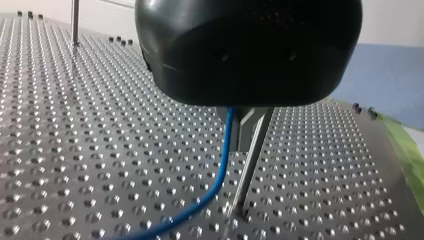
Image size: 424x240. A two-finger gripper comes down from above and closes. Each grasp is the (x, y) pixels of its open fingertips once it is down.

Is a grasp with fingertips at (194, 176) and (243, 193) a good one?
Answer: No

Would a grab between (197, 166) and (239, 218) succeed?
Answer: No

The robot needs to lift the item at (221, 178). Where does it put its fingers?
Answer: [[197, 207], [229, 174]]

